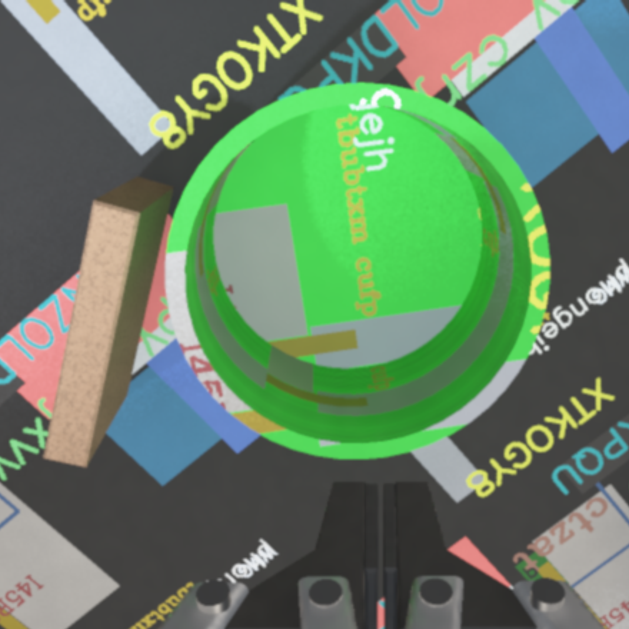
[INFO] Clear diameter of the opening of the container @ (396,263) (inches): 3.3
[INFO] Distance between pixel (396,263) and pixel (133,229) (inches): 3.4
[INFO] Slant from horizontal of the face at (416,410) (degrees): 90
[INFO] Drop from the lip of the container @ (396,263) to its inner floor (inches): 2.1
